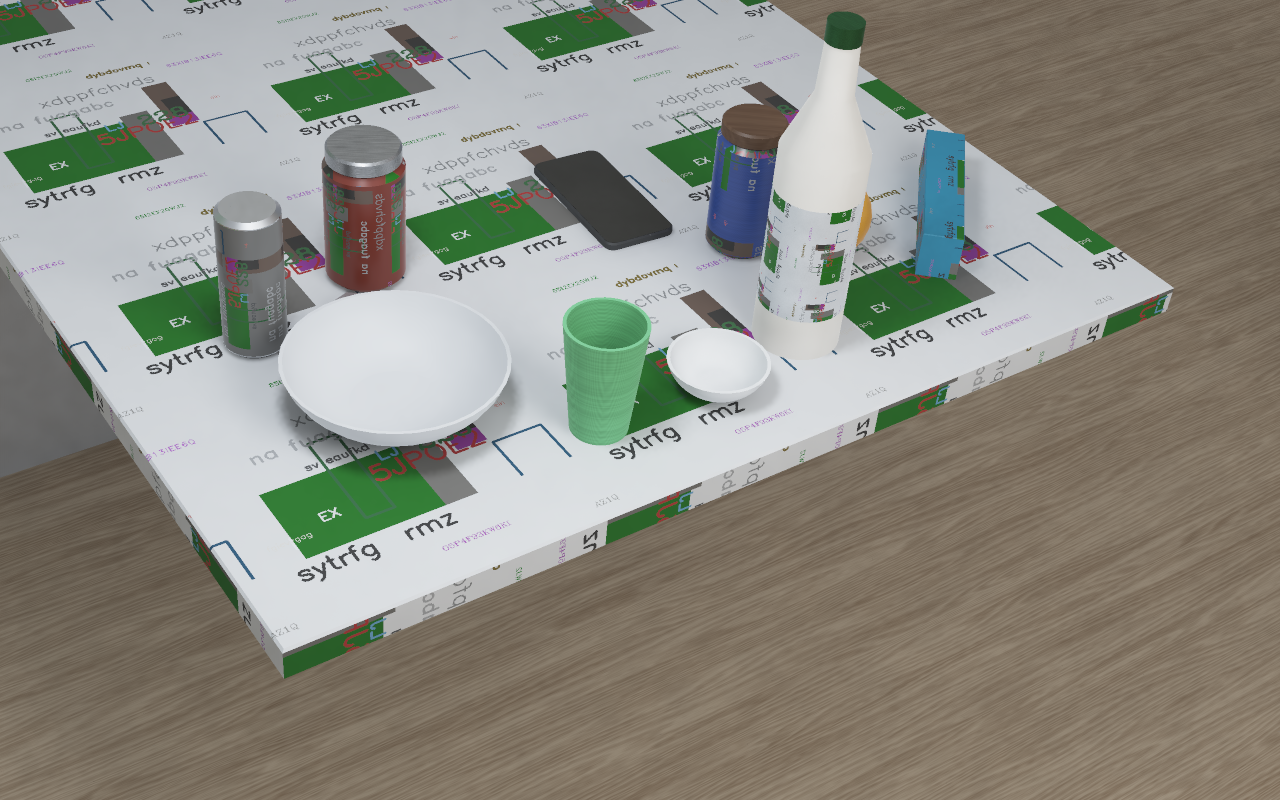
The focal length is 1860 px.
- camera-to-box located at (941, 205) distance: 1.70m
- foreground pick, the point at (709, 107) vs the bowl located at (394, 366): The bowl located at (394, 366)
- nearer the camera, the bottle located at (815, 207) or the point at (954, 179): The bottle located at (815, 207)
- the jar located at (743, 179) → the bowl located at (394, 366) length: 0.35m
- lens-to-point at (397, 266) distance: 1.60m
- the jar located at (743, 179) observed depth: 1.63m
- the point at (323, 403) observed depth: 1.47m
- sensor-to-point at (182, 316) distance: 1.56m
